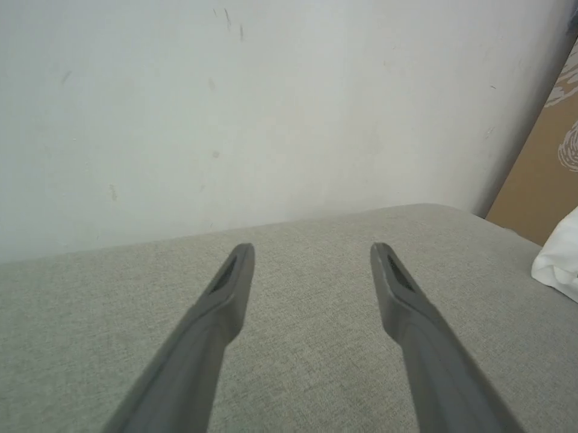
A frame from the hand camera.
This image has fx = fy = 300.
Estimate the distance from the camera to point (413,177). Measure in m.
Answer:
0.735
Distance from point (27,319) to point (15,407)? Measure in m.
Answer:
0.063
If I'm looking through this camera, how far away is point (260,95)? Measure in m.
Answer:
0.460
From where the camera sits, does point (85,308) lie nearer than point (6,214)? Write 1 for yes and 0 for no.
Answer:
1
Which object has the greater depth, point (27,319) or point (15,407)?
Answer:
point (27,319)
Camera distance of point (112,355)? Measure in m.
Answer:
0.167
